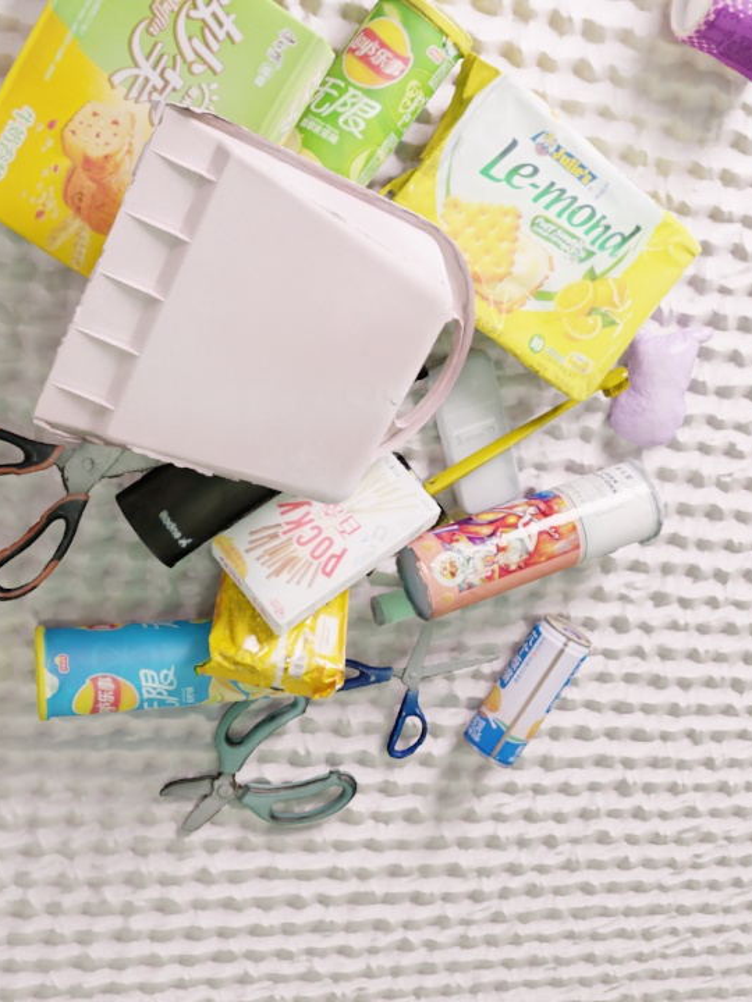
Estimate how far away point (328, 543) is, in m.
1.003
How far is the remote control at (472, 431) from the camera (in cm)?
102.7
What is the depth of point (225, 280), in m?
0.783
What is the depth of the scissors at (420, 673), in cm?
108.4
